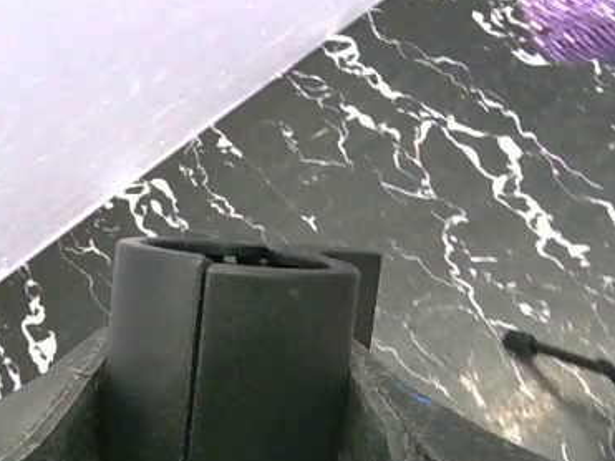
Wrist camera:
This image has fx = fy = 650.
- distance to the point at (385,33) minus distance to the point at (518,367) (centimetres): 14.8
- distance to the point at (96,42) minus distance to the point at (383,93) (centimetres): -11.6
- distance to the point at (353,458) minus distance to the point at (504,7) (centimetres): -47.3
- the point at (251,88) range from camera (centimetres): 56.7
